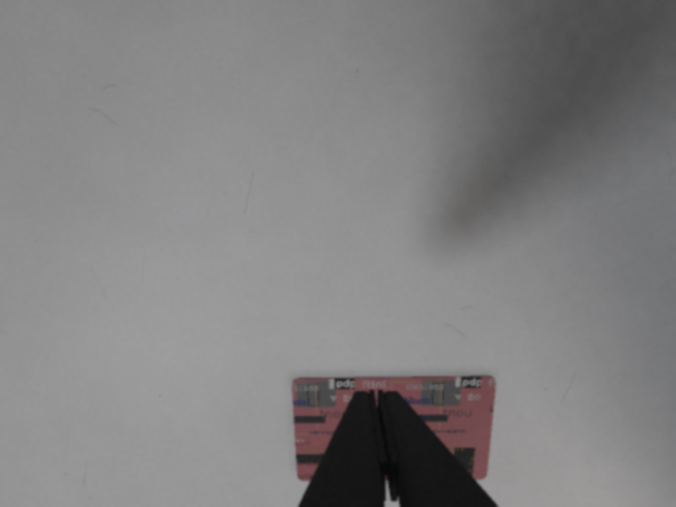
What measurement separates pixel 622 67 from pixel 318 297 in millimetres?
134

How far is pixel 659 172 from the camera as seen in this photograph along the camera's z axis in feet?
0.55

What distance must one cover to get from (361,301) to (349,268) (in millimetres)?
15

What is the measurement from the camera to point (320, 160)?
166 mm

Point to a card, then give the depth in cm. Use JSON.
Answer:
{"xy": [431, 396], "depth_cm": 19.5}

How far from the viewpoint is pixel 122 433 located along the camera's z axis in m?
0.20

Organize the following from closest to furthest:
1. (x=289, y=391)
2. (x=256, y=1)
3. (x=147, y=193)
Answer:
(x=256, y=1), (x=147, y=193), (x=289, y=391)

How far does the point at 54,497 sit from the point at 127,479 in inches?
1.46

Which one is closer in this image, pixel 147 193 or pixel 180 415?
pixel 147 193

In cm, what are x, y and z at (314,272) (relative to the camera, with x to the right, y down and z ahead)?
(-0.9, 0.7, 17.9)

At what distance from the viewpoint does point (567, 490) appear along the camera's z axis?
0.21m

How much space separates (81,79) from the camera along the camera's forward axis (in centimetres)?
15.8

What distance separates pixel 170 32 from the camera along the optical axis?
0.15m

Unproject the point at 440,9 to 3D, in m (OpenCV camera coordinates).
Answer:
(0.033, -0.080, 0.150)

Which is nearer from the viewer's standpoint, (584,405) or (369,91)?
(369,91)

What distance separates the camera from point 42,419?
202 millimetres

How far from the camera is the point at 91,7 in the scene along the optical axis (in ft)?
0.50

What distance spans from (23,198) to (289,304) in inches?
4.21
